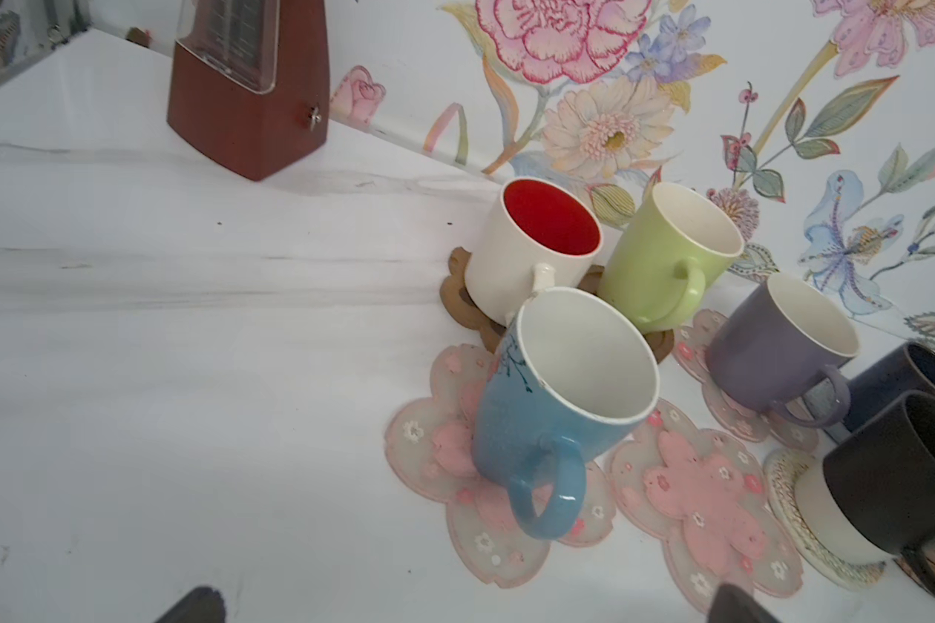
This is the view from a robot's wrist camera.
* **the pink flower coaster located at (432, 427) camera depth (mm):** 321
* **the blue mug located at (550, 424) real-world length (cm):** 11
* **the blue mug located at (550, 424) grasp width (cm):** 7
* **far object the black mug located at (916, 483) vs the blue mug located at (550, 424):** black mug
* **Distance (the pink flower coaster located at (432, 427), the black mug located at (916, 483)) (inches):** 12
